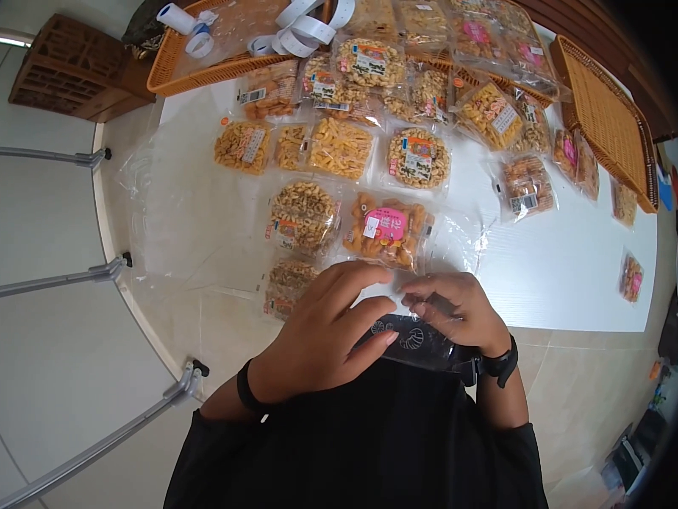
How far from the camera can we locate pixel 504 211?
30.3 cm

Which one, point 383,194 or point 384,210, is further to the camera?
point 383,194

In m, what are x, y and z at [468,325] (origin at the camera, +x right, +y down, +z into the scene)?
(0.148, 0.075, 0.259)

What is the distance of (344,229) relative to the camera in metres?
0.301

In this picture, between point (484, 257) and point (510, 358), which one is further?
point (484, 257)

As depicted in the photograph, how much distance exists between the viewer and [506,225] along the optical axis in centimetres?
29.9

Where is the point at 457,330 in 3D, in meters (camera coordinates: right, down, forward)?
(0.136, 0.082, 0.264)

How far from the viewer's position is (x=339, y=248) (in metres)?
0.300

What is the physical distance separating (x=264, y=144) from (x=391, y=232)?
0.184 meters

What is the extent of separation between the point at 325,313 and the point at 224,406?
231 mm

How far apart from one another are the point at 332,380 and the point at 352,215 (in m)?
0.179

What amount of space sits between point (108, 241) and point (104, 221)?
169 mm

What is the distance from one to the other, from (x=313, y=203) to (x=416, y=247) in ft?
0.417

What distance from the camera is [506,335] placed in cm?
26.7

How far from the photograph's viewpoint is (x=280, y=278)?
30.1 centimetres

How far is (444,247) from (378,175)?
0.409 ft

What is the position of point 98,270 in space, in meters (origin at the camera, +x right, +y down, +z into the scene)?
(-1.530, 0.084, 1.148)

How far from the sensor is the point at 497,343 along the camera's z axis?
260 mm

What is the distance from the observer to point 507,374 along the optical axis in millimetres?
256

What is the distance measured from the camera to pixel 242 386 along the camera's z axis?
24.4 centimetres
